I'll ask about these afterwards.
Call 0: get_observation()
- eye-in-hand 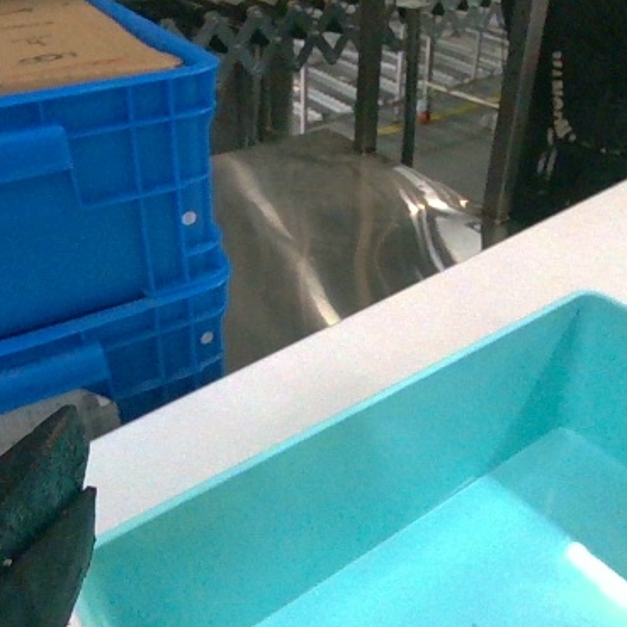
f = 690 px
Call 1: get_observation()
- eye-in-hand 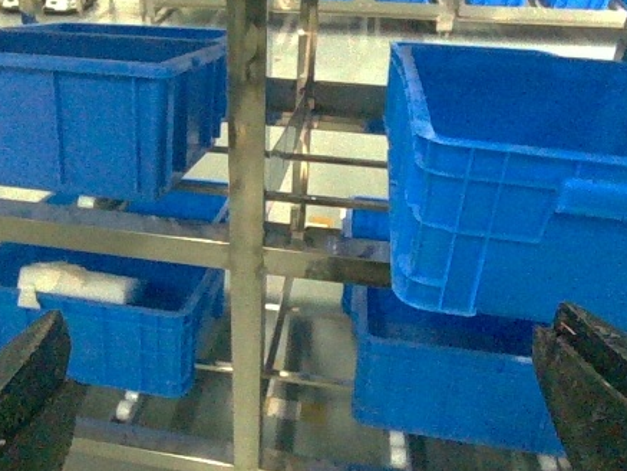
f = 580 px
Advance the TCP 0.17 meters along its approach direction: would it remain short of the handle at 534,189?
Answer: yes
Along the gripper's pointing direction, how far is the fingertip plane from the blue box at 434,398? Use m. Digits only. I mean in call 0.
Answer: 0.182
